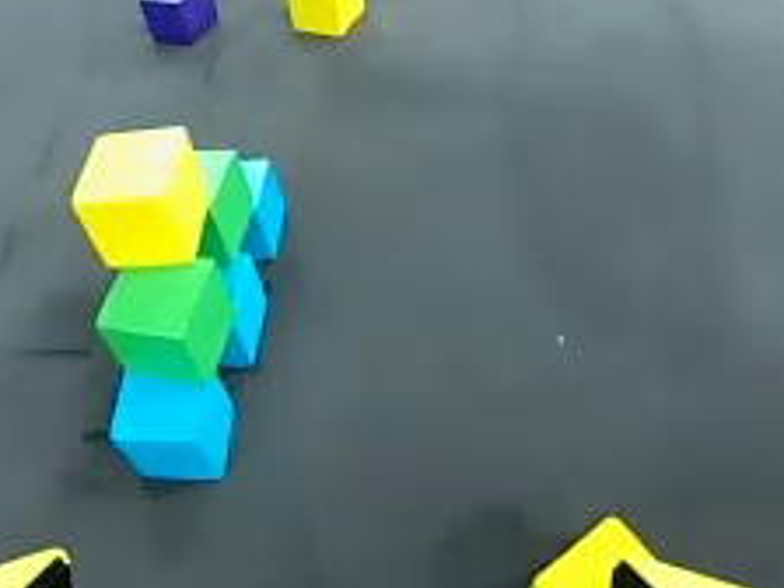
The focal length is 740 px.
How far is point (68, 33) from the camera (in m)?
0.446
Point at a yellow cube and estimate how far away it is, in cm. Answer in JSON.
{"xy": [145, 194], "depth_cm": 20.3}
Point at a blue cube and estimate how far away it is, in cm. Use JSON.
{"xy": [169, 428], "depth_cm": 22.3}
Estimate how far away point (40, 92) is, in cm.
40.6
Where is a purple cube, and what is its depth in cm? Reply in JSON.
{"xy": [183, 8], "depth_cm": 38.9}
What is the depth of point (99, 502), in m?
0.244
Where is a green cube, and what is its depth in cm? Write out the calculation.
Location: (169, 316)
Edges: (99, 320), (229, 320)
Apparent size = 229 - 99 = 130 px
Physical size: about 4.1 cm
Depth = focal length * physical size / apparent size = 740 * 4.1 / 130 = 23.3 cm
